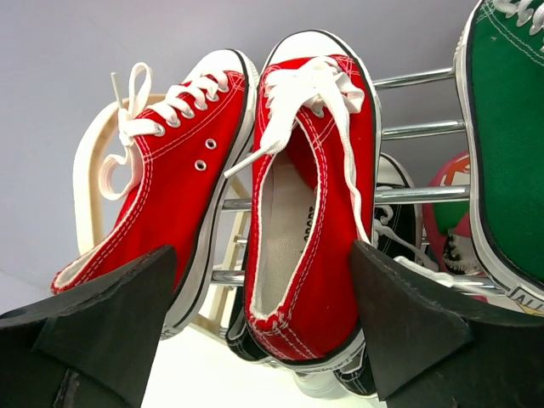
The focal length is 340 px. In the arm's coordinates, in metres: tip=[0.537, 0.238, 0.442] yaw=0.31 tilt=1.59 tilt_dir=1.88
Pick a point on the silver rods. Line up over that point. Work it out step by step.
Silver rods: at (416, 128)
Spot straight below the gripper: (261, 249)
Offset right in the image ≈ 0.094 m
Offset up in the image ≈ 0.117 m
Image right, in the arm's axes = (cos(yaw), sin(yaw)) = (cos(0.31), sin(0.31)) = (0.952, 0.305)
Image up, in the arm's axes = (-sin(yaw), cos(yaw)) = (-0.305, 0.952)
Move = offset right * image right + offset up * image up = 0.094 * (0.952, 0.305) + 0.117 * (-0.305, 0.952) = (0.054, 0.140) m
Target = tip + move = (0.537, 0.238) + (0.054, 0.140) = (0.591, 0.378) m
Distance to move = sqrt(0.054^2 + 0.140^2) = 0.150 m
Lined up already (within 0.02 m)? 0.150 >= 0.02, so no
